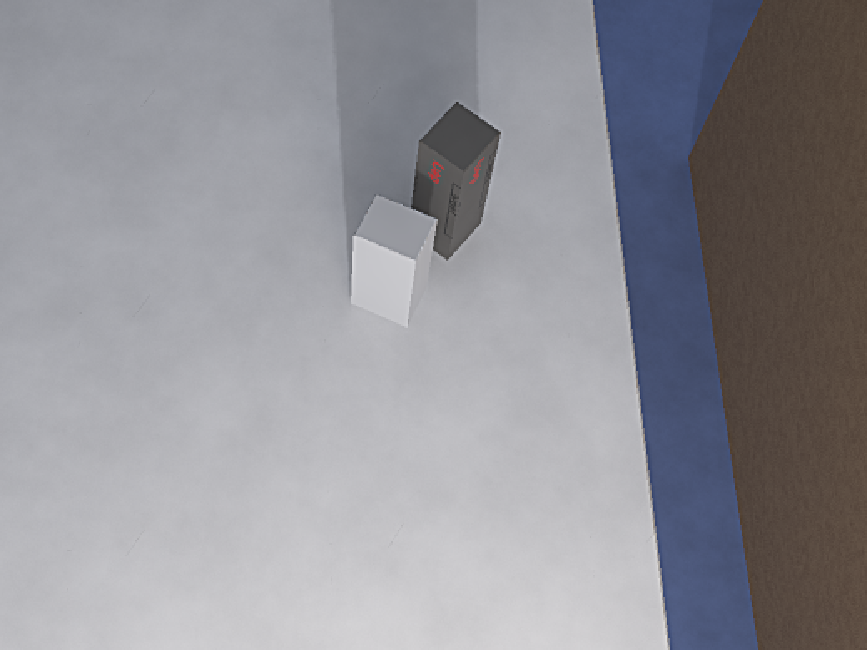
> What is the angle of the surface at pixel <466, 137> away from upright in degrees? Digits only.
90
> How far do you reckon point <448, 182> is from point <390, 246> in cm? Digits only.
6.8
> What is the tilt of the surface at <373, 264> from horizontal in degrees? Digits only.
90
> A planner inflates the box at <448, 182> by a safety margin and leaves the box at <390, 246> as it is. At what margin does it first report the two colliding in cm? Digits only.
2.9
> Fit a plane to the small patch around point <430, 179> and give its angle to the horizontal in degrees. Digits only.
90
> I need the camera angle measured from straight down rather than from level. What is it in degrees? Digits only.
24
